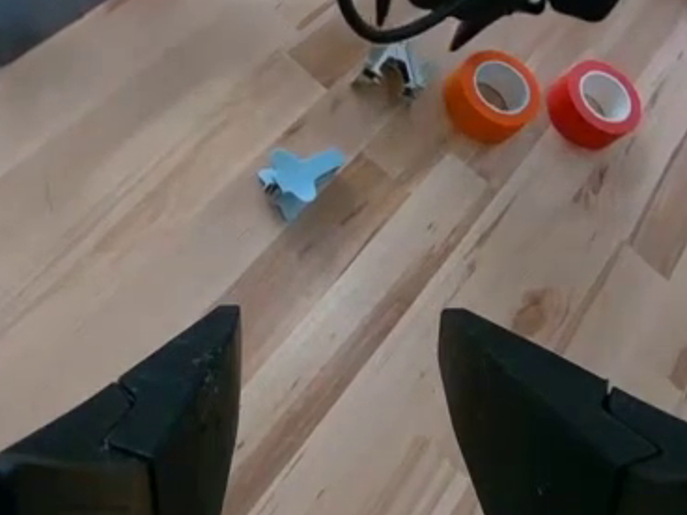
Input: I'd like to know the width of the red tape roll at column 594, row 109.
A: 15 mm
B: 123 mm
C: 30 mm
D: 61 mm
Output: D
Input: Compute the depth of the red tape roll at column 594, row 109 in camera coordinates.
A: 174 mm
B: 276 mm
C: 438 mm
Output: C
